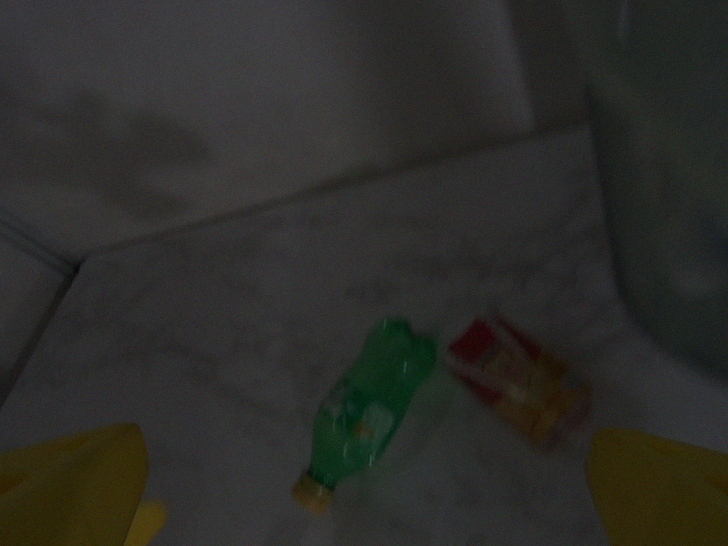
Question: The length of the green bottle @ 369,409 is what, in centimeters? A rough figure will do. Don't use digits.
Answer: Fourteen centimetres

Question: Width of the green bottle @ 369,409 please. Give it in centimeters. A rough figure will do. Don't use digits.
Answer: Six centimetres

